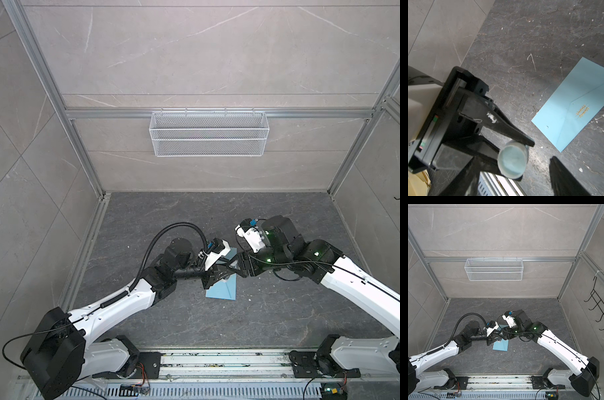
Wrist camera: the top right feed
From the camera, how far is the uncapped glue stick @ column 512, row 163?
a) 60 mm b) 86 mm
b)
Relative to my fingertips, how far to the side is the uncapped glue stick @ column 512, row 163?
Left by 1 mm.
